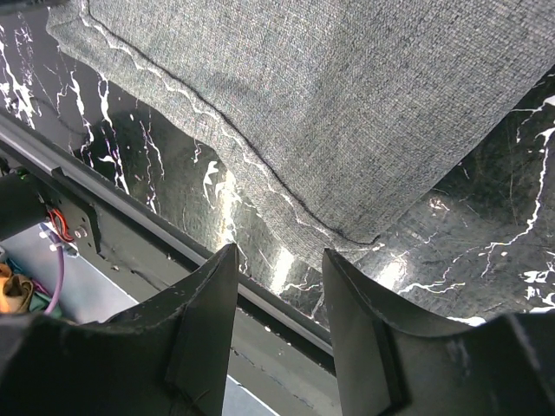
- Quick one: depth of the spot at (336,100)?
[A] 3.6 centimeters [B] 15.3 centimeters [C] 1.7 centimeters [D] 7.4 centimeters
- B
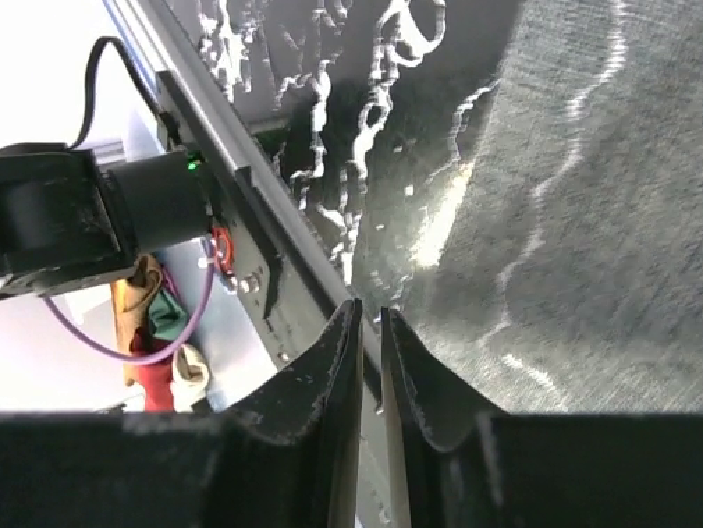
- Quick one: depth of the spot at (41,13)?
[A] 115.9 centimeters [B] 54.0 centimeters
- B
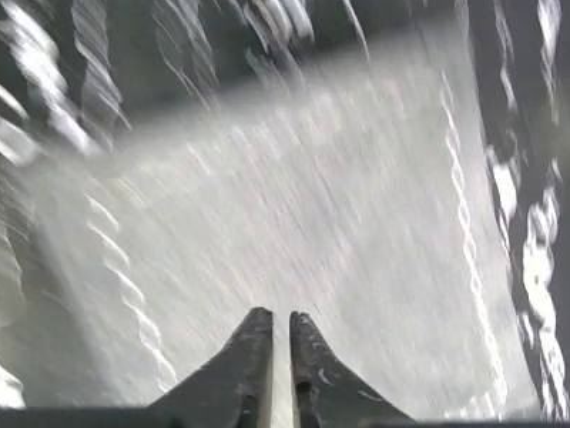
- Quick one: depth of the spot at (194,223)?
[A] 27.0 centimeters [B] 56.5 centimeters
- A
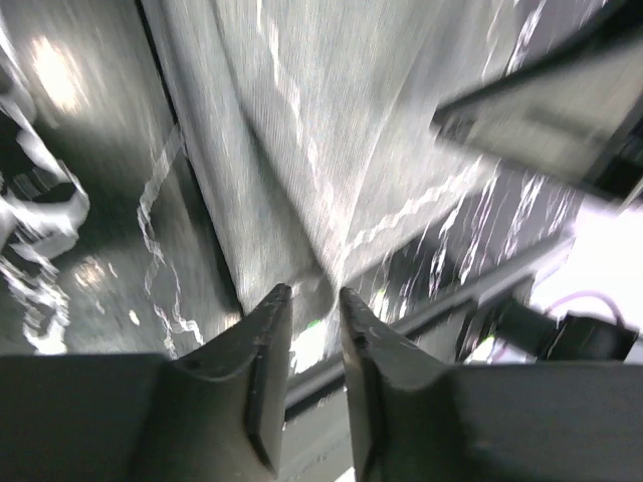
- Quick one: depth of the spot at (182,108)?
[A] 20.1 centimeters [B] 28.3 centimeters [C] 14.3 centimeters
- C
